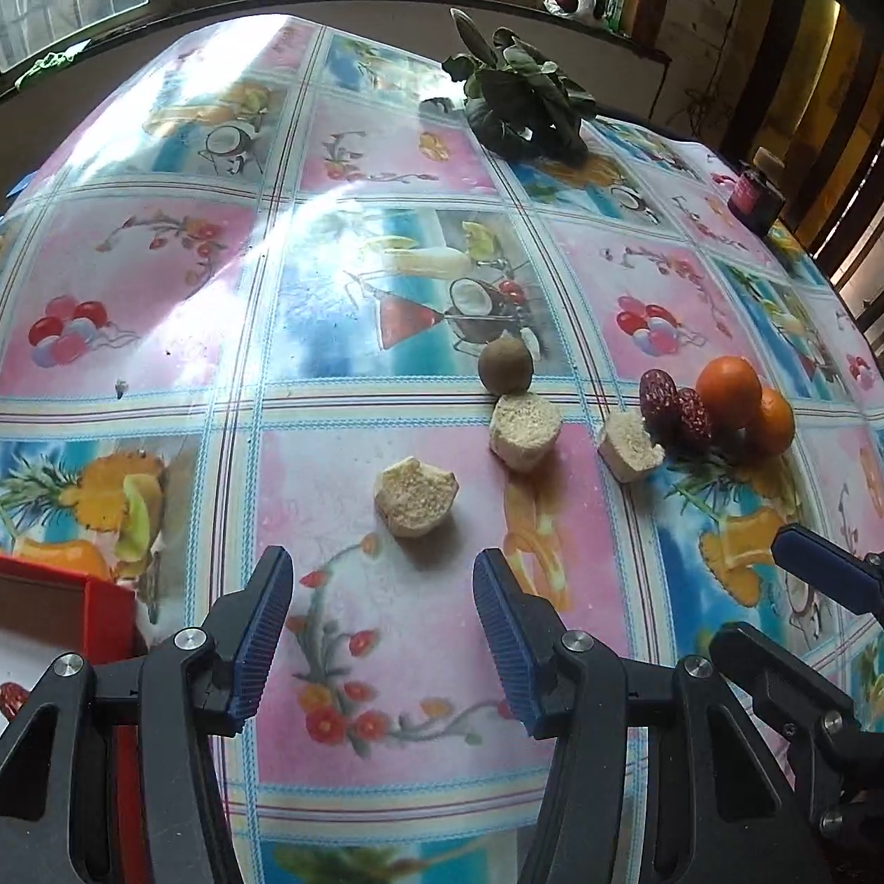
Query: I'd like to know the width of the pale cut chunk.
Result: 1.0 inches
Query: Which lies at the greater depth: the red tray or the brown round fruit?
Result: the brown round fruit
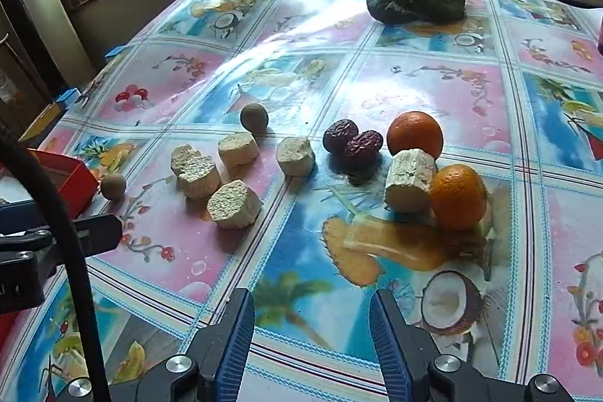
Query: I'd like to know the width of the pale cylindrical chunk.
Result: 0.9 inches
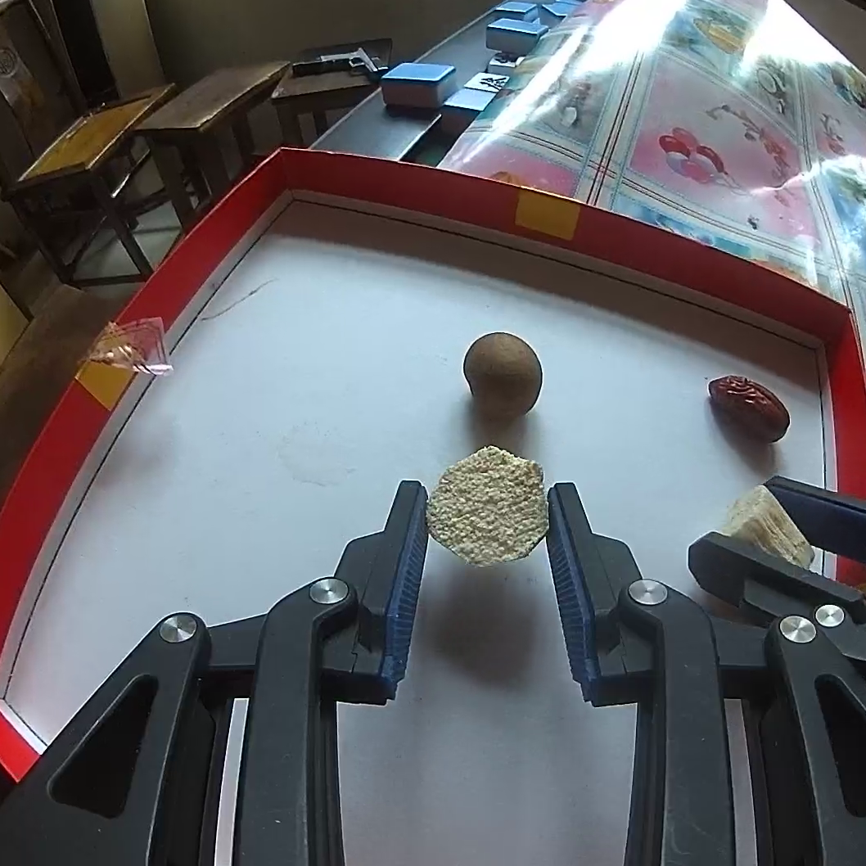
Query: I'd like to know the width of the brown round fruit.
Result: 0.9 inches
